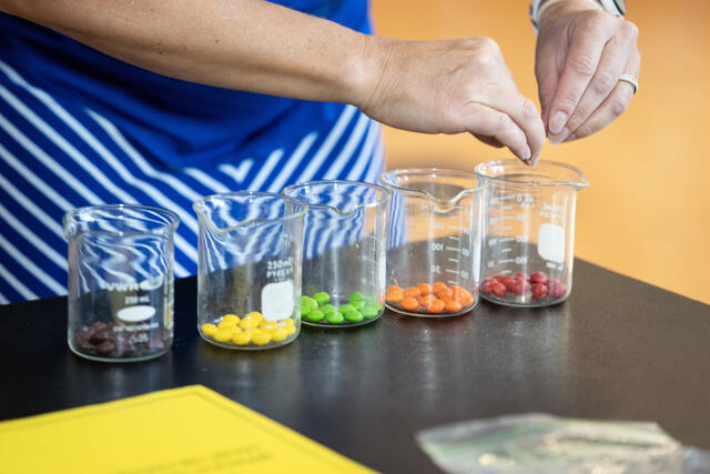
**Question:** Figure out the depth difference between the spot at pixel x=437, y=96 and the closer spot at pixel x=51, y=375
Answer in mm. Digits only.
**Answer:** 133

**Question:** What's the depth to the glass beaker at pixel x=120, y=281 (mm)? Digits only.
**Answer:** 858

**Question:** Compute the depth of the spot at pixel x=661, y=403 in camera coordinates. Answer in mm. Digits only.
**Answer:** 833

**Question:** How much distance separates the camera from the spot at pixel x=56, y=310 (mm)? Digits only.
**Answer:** 951

